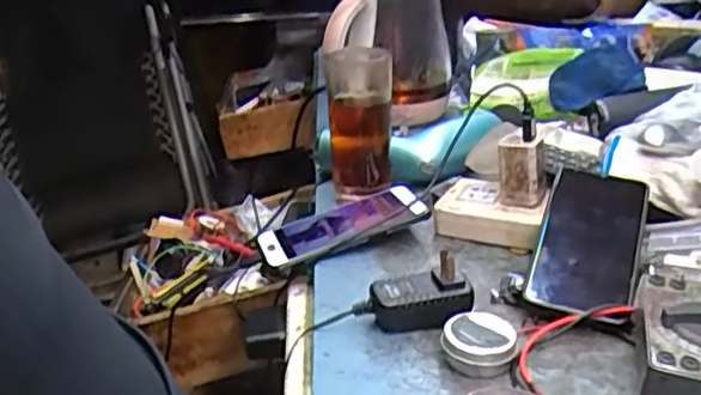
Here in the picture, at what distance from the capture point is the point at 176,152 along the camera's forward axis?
6.732ft

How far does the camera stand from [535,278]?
568 mm

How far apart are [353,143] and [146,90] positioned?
1433 mm

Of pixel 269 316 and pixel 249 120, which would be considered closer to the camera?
pixel 269 316

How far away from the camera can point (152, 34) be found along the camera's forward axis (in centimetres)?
206.2

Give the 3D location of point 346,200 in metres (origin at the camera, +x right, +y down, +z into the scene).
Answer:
(-0.004, 0.003, 0.769)

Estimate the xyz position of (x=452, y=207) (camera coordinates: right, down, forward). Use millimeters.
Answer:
(95, 9, 691)

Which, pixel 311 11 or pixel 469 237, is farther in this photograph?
pixel 311 11

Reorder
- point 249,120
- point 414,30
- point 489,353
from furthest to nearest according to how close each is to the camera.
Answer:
1. point 249,120
2. point 414,30
3. point 489,353

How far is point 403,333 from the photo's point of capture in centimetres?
53.9

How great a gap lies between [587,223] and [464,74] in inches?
21.24

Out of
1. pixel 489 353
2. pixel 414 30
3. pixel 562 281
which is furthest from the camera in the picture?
pixel 414 30

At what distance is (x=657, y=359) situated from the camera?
1.390 feet

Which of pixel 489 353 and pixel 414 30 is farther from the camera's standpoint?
pixel 414 30

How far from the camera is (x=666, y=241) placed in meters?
0.604

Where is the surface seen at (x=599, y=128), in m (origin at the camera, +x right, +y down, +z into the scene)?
(0.271, -0.075, 0.804)

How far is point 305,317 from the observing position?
0.633m

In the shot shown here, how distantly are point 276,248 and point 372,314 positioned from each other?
6.10 inches

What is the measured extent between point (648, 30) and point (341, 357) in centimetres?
74.6

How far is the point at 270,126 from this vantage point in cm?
153.9

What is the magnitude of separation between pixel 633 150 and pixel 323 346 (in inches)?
13.56

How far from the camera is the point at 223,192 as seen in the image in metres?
2.032

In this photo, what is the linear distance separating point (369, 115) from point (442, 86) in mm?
288
